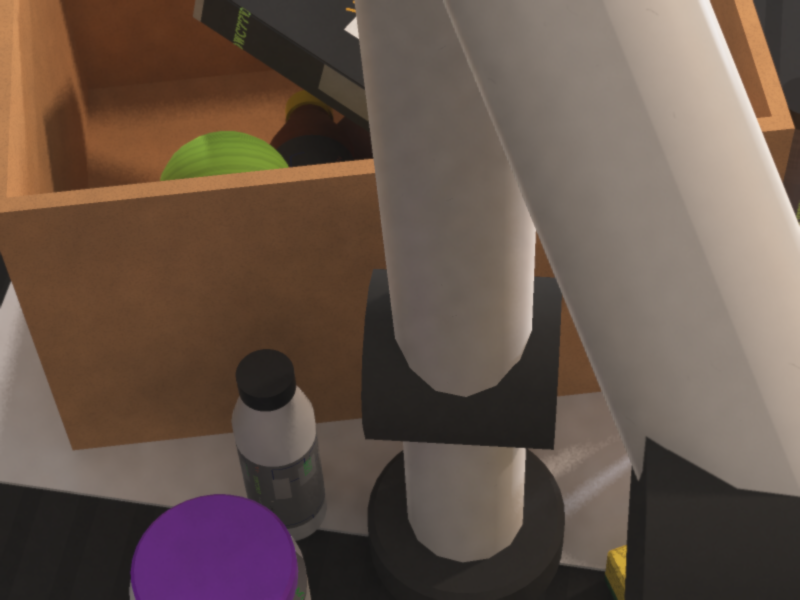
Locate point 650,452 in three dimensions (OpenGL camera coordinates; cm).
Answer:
(6.3, -3.9, -43.3)

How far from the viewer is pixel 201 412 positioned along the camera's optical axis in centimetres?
99.5

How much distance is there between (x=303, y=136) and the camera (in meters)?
1.01

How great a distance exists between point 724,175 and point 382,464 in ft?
1.96

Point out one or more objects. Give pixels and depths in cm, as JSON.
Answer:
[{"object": "bottle", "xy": [278, 442], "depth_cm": 89.0}]

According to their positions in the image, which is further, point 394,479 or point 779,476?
point 394,479

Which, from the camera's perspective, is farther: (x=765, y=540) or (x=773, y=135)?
(x=773, y=135)

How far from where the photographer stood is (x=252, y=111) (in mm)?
1166

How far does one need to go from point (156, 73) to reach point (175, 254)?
13.14 inches

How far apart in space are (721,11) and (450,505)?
12.14 inches

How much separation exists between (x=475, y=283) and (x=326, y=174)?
178mm

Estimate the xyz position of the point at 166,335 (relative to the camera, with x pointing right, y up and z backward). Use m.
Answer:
(-0.127, -0.019, -0.932)

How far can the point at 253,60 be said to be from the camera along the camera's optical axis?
1178 millimetres

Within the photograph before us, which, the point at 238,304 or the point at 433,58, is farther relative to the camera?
the point at 238,304

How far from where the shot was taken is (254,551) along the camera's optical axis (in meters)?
0.84

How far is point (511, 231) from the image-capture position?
665 mm

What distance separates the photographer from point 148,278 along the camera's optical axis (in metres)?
0.89

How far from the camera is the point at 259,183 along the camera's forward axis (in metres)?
0.84
